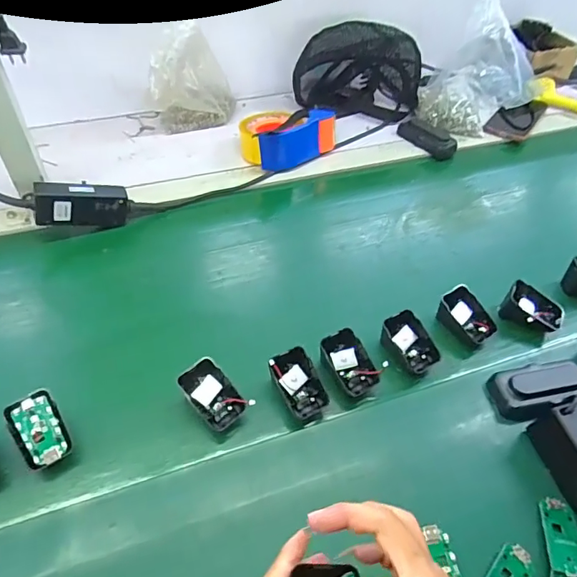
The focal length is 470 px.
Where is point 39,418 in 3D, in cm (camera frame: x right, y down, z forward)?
(-23.8, 12.4, 45.1)

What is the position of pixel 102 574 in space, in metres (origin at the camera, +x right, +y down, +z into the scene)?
(-0.173, 0.266, 0.440)

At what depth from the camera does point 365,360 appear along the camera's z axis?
52.2 centimetres

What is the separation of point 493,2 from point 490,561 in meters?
0.794

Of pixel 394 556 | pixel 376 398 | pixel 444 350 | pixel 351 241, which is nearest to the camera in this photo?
pixel 394 556

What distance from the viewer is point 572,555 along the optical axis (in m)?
0.409

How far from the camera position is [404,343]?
0.535 m

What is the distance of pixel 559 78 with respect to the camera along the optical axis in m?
0.997

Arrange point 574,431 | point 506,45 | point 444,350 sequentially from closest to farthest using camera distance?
point 574,431 < point 444,350 < point 506,45

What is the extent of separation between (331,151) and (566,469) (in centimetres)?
58.1

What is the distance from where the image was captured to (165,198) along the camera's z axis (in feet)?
2.419

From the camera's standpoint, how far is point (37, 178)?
0.627 metres

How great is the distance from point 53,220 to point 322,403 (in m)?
0.427

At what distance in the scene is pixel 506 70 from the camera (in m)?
0.781

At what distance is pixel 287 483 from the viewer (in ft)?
1.455

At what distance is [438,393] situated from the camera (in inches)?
20.63

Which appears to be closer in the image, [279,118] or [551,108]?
[279,118]

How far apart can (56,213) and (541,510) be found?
64.7 centimetres

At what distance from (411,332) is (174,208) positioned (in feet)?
1.335

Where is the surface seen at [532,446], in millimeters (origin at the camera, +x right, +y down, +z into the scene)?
(245, 159, 476)

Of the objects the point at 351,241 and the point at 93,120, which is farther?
the point at 93,120

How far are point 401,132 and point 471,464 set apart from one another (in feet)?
1.976

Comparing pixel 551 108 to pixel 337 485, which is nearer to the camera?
pixel 337 485
